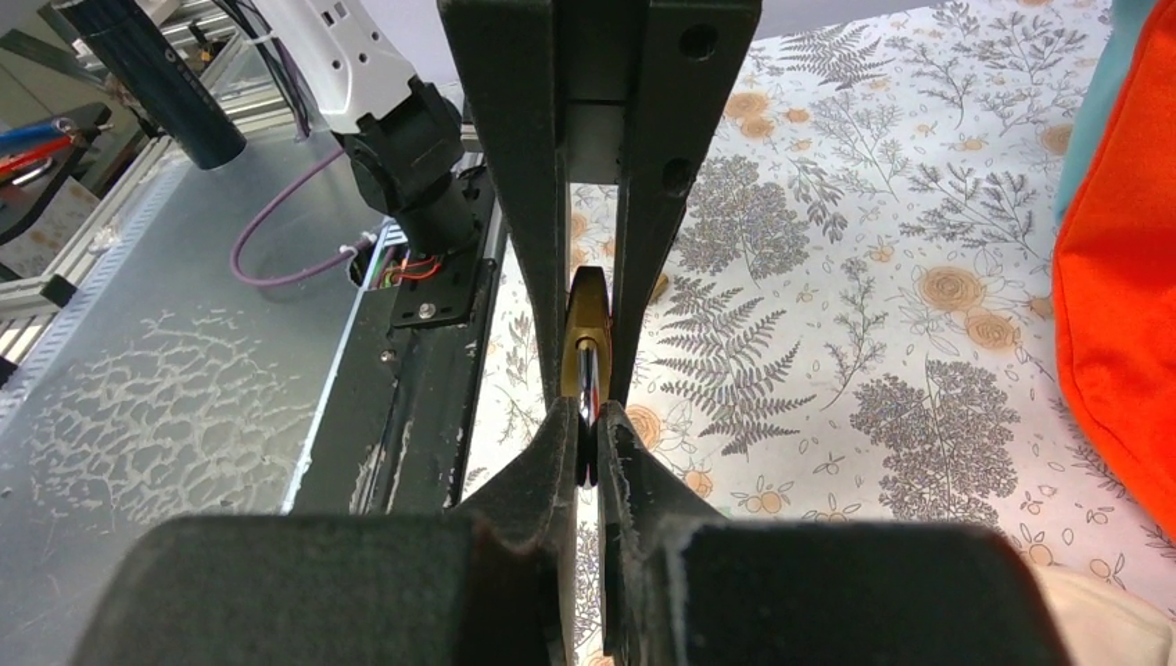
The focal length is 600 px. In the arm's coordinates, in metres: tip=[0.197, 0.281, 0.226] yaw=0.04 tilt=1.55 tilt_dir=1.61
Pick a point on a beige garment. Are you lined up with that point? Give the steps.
Beige garment: pixel (1117, 630)
Spot straight below the gripper: (688, 628)
Error right in the picture ≈ 0.164 m
Error up in the picture ≈ -0.026 m
Picture right, in the arm's axes = (cos(yaw), sin(yaw)) = (cos(0.04), sin(0.04)) = (0.999, 0.040)
Picture up, in the arm's axes = (-sin(yaw), cos(yaw)) = (-0.040, 0.999)
Move = error right × picture right + error up × picture up = 0.164 × (0.999, 0.040) + (-0.026) × (-0.040, 0.999) = (0.165, -0.019) m
Goal = tip + move = (0.197, 0.281) + (0.165, -0.019) = (0.362, 0.262) m
Length of the move = √(0.165² + (-0.019)²) = 0.166 m
Lined up (within 0.02 m)? 0.166 ≥ 0.02, so no
